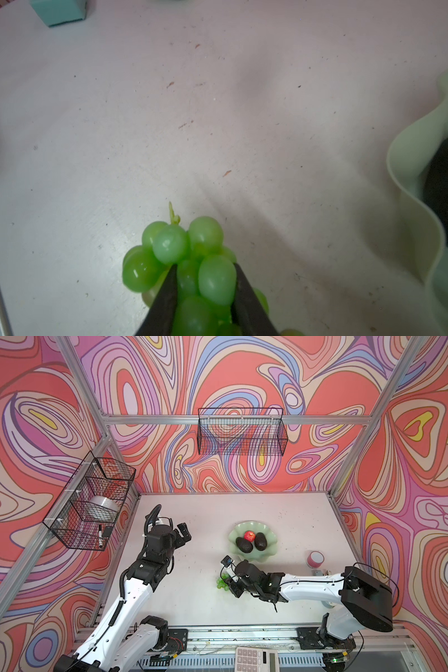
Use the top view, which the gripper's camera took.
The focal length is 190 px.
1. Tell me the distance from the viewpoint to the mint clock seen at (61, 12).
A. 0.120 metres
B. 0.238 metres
B
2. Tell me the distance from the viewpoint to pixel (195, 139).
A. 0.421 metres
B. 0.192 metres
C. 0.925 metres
B
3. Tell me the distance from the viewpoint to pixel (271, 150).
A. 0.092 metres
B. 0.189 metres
B
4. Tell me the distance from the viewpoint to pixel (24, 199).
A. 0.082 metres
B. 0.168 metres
B
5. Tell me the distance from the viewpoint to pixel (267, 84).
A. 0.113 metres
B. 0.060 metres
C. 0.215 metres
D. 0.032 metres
C
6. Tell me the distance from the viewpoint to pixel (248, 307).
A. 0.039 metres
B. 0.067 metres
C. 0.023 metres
B
